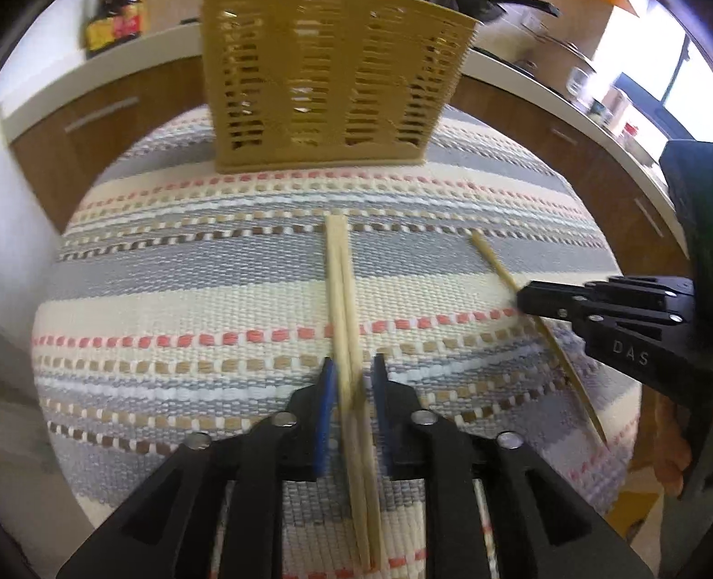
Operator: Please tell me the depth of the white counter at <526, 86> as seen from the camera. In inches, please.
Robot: 14.6 inches.
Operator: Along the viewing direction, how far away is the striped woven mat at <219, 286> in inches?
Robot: 5.7 inches.
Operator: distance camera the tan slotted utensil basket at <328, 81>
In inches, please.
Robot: 5.8 inches.
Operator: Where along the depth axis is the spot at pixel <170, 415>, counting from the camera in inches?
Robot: 4.1 inches.
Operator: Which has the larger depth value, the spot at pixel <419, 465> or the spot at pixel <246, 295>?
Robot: The spot at pixel <246, 295>.
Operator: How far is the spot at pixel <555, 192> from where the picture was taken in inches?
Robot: 11.1 inches.
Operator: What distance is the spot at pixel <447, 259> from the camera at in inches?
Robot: 7.2 inches.
